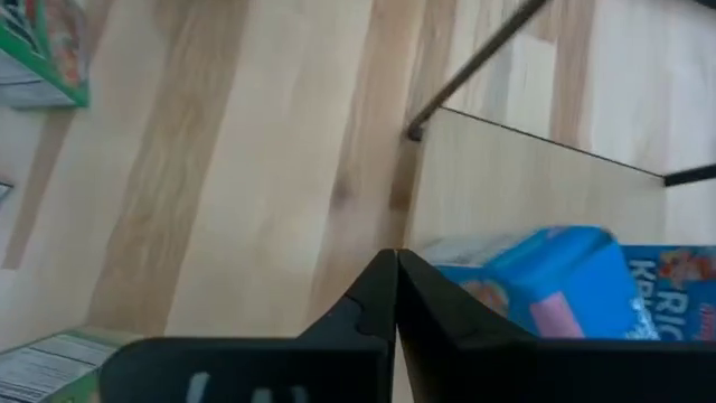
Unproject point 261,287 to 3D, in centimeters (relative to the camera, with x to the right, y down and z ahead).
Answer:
(-6.8, 5.7, 24.8)

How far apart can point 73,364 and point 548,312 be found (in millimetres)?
223

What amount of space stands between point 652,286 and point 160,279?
269mm

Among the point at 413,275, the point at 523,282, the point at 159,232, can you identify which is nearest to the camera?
the point at 413,275

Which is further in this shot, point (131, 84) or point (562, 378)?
point (131, 84)

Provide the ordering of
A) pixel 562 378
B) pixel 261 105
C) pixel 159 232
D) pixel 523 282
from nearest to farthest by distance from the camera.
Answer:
pixel 562 378
pixel 523 282
pixel 159 232
pixel 261 105

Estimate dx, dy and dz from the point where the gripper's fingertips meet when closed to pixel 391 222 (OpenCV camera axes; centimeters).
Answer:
(1.3, -0.4, 16.5)

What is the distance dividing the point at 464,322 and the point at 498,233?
195mm

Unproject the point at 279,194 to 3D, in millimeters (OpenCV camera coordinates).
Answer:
(-58, -7, 259)

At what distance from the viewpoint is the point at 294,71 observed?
27.6 cm

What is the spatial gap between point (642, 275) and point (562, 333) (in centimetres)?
6.3

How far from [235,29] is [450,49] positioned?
0.175 meters

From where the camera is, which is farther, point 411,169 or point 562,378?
point 411,169

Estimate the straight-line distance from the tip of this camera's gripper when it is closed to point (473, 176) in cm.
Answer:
15.5

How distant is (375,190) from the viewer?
0.903ft

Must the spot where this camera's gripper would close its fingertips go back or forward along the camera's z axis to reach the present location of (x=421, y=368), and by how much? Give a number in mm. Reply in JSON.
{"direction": "back", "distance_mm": 32}

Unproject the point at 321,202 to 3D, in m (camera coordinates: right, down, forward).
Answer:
(-0.028, -0.001, 0.265)

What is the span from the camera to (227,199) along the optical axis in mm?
251

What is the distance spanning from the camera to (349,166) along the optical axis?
0.274 metres

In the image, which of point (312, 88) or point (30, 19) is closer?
point (30, 19)

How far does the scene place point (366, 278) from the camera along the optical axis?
0.273 feet

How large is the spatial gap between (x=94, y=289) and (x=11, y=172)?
89mm

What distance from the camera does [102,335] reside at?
0.731 feet

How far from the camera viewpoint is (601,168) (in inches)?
10.60

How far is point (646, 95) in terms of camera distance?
0.351m

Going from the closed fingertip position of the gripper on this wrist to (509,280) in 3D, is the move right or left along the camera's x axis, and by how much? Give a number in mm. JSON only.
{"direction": "right", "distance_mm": 49}

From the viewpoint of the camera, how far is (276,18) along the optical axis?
0.918ft
